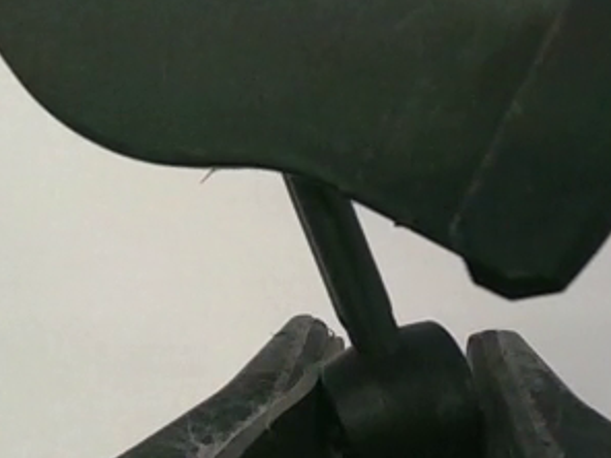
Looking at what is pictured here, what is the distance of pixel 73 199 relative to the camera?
348mm

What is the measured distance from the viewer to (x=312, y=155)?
6.7cm

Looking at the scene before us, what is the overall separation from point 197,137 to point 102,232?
0.912 ft

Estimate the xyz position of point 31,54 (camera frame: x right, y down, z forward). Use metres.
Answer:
(-0.021, -0.013, 0.072)

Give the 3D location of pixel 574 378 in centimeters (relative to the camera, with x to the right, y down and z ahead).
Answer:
(9.3, 5.2, 29.7)

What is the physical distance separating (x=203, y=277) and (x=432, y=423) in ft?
0.757

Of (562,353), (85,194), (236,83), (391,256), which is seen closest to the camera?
(236,83)

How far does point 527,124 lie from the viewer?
0.060 metres

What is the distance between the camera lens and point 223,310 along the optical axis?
0.320 meters

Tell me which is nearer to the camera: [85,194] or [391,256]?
[391,256]

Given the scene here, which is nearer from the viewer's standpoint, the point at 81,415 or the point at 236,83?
the point at 236,83

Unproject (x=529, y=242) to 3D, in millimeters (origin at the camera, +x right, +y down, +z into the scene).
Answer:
(16, 1, 62)

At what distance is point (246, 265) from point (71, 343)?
2.58 inches

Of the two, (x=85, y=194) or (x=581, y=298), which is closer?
(x=581, y=298)

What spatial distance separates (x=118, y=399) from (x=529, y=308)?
0.145 metres

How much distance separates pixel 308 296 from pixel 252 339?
0.98 inches

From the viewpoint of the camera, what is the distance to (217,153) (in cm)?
6.9

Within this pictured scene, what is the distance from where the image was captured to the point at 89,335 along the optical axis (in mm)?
320

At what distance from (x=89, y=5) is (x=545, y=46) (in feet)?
0.113

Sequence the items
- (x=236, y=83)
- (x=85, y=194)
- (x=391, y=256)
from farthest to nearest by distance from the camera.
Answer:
(x=85, y=194) > (x=391, y=256) > (x=236, y=83)

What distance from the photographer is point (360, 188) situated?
6.6 cm

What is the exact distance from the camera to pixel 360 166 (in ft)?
0.215

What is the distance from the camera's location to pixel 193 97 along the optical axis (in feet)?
0.225
